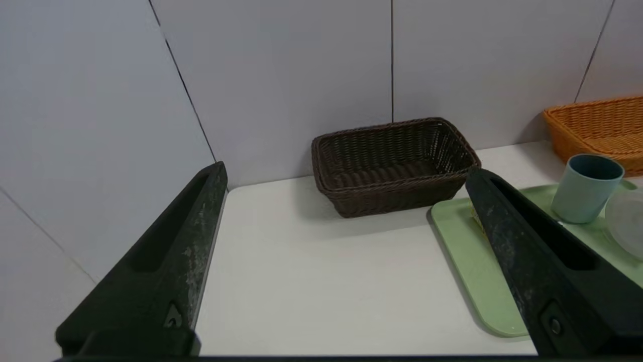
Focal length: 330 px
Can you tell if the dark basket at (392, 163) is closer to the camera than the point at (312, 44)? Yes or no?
No
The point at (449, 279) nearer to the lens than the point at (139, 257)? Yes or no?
No
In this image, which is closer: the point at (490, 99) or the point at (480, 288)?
point at (480, 288)
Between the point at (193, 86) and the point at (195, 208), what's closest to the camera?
point at (195, 208)
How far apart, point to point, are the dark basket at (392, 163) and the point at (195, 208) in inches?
26.6
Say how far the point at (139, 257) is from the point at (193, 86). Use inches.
24.0
